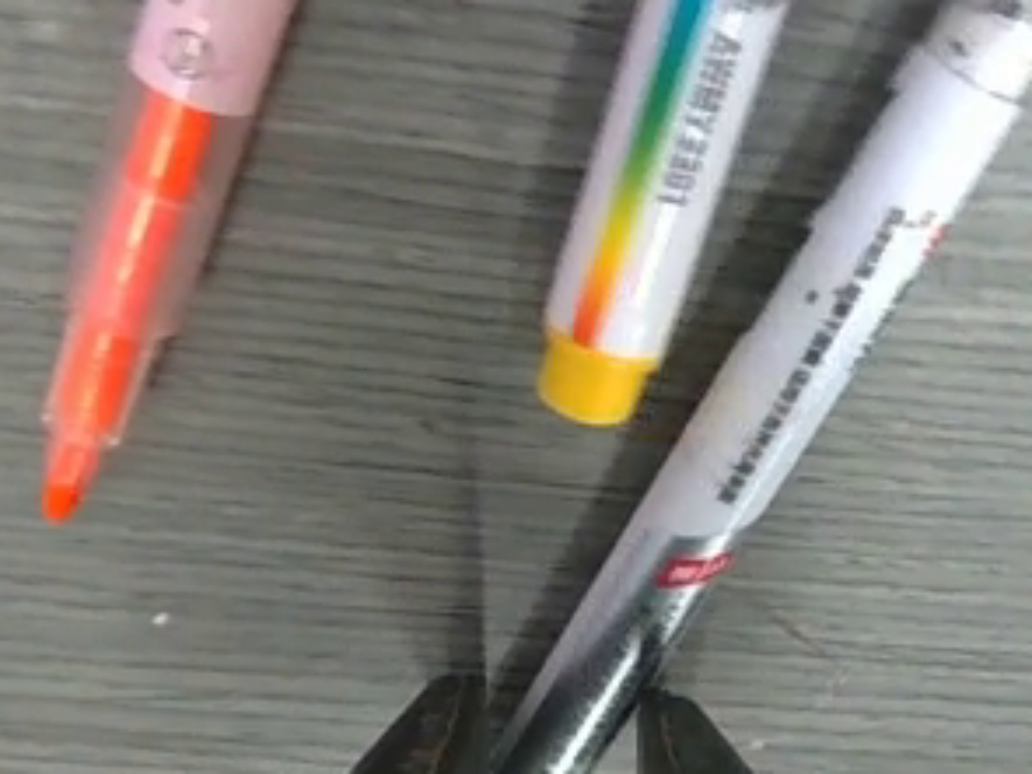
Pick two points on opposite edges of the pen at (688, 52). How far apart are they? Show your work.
Physical size ≈ 1.0 cm
Edges: (631, 33), (761, 76)
Size in the image = sqrt((761 - 631)^2 + (76 - 33)^2) = 137 px
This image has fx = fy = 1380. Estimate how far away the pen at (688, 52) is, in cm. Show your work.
Distance = focal length * physical size / size in the image = 1380 * 1.0 / 137 = 10.1 cm
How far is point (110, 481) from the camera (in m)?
0.133
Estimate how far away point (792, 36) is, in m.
0.111
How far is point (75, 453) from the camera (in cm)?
12.4
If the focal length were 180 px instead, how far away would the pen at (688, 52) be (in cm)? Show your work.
Distance = focal length * physical size / size in the image = 180 * 1.0 / 137 = 1.3 cm
